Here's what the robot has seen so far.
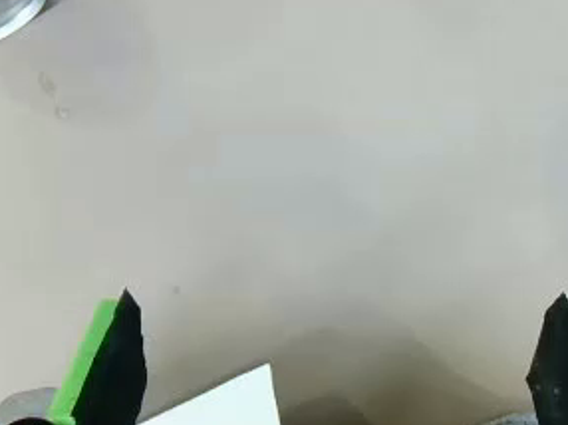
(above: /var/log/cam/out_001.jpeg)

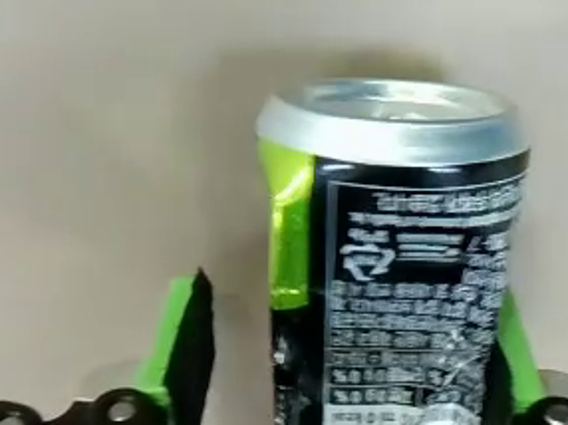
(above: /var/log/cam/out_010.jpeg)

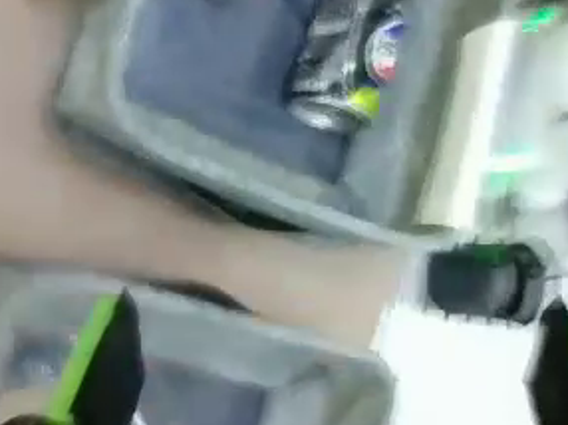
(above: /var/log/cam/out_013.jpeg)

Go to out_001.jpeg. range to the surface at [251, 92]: 0.245 metres.
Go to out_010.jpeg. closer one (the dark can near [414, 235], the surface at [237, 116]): The dark can near [414, 235].
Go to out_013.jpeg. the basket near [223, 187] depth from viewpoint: 0.331 metres.
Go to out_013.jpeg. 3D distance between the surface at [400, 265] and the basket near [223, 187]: 0.210 metres.
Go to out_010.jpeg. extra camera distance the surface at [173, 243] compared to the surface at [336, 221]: 0.045 metres.
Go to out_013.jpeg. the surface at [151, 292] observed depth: 0.309 metres.
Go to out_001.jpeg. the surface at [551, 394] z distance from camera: 0.130 metres.
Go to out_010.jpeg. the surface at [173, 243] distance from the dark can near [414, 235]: 0.064 metres.
